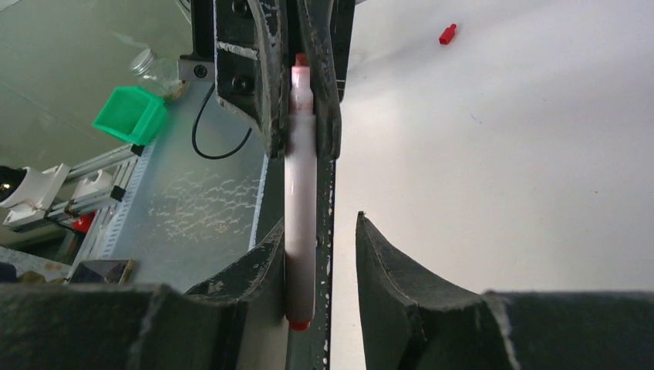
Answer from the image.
1. Need depth of the white-barrelled pen at (301,159) from the camera. [m]
0.092 metres
